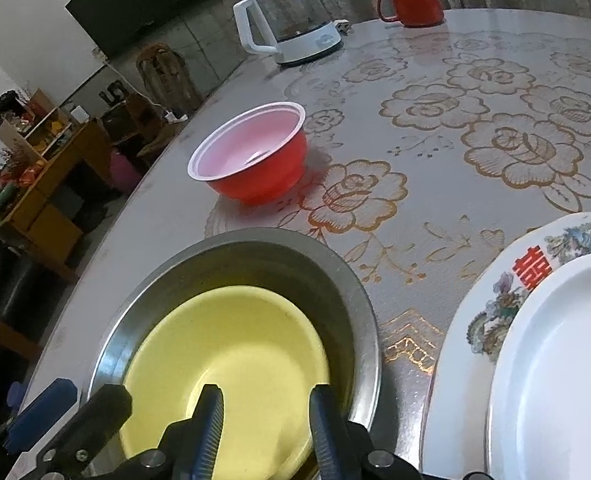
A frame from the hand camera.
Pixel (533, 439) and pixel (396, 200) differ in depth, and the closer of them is pixel (533, 439).
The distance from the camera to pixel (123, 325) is 19 centimetres.
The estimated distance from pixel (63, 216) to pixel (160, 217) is 251 centimetres.
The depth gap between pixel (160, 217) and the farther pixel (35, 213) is 162 centimetres.
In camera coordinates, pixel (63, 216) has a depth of 224 centimetres.
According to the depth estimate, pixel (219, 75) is 202 centimetres from the camera.
